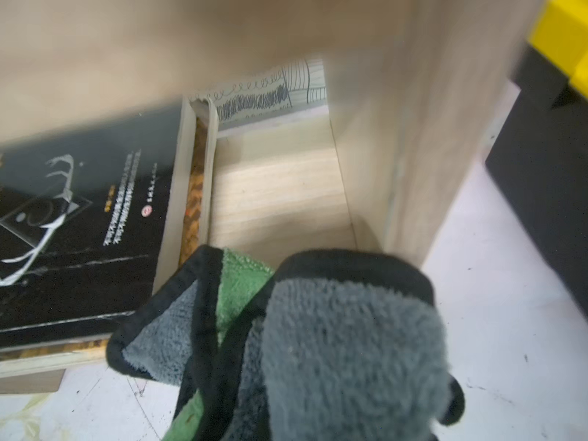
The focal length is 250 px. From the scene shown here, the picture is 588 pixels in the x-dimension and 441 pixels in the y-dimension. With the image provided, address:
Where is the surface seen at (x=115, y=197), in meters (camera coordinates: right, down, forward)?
(-0.111, -0.014, 0.161)

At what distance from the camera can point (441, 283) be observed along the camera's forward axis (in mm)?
231

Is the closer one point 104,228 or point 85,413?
point 104,228

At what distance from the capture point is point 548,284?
210 millimetres

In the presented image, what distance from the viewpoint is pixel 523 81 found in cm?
18.9

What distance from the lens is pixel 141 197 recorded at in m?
0.157

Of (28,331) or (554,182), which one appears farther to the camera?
(554,182)

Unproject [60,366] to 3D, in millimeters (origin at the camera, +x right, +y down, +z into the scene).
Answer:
(-123, 72, 139)

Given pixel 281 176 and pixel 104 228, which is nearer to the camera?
pixel 104 228

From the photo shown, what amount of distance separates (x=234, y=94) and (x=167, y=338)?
0.407 meters

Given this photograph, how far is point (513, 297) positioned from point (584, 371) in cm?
6.1

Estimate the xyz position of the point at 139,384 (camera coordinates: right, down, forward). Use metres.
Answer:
(-0.151, 0.150, 0.253)

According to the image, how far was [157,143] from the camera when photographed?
0.576 feet

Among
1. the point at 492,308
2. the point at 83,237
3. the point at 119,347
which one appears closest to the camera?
the point at 119,347

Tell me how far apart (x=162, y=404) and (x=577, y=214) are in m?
0.380

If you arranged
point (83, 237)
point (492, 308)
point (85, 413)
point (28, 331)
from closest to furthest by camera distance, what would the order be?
point (28, 331) < point (83, 237) < point (492, 308) < point (85, 413)

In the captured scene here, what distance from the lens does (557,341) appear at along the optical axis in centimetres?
19.0

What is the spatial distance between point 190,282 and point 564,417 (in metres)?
0.272

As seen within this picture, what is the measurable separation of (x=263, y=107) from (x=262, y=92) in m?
0.024

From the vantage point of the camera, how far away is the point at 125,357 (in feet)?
0.310

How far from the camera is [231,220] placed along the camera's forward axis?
180 mm

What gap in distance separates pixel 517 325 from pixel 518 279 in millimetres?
41

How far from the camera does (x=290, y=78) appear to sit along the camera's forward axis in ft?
1.345
